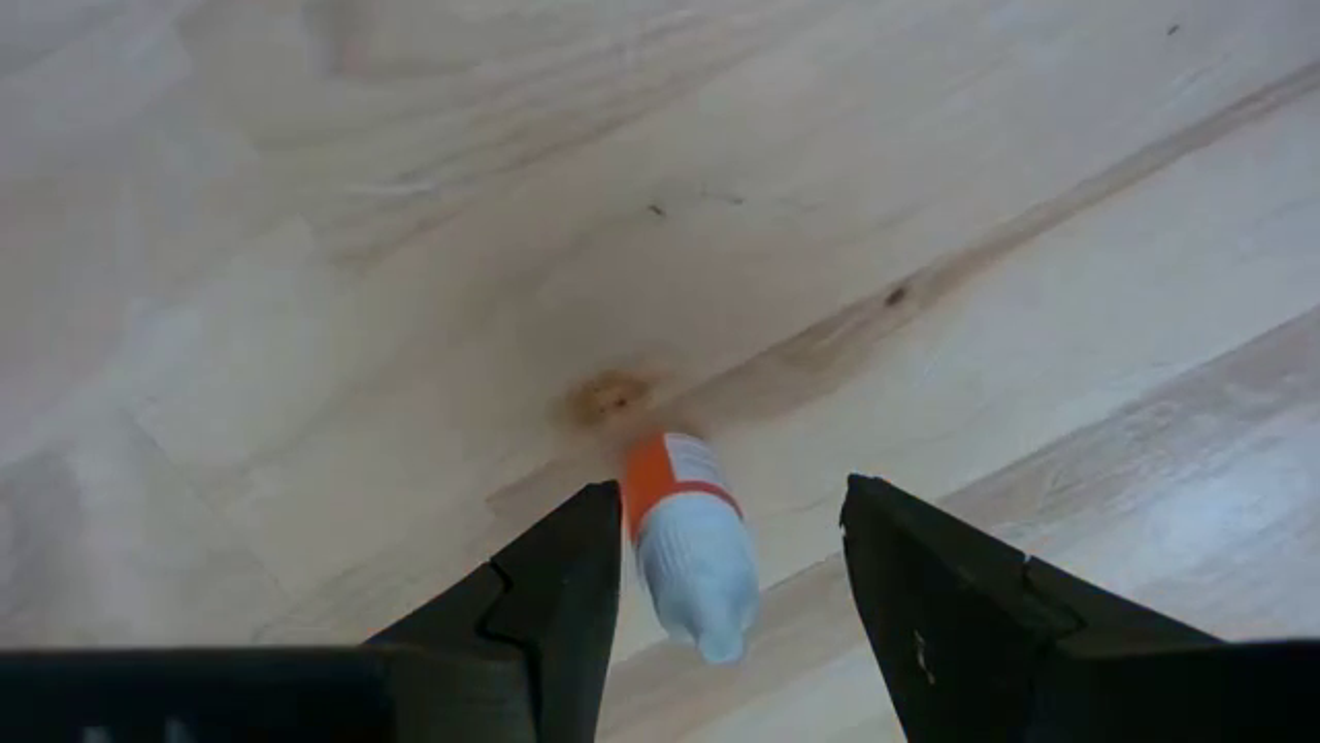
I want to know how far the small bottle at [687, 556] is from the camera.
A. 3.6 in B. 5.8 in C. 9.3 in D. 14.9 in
A
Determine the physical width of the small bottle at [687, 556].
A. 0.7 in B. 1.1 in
A
